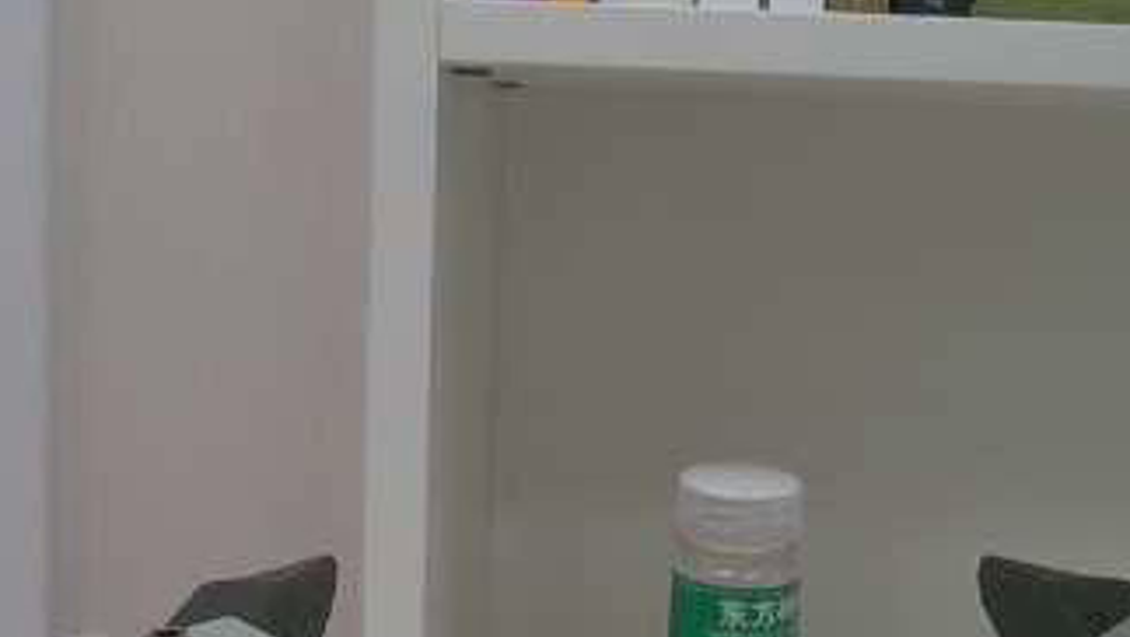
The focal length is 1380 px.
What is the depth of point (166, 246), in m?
0.64
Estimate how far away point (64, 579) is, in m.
0.66
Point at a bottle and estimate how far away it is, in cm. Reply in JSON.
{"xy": [736, 537], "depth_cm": 41.9}
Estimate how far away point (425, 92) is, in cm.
38.6
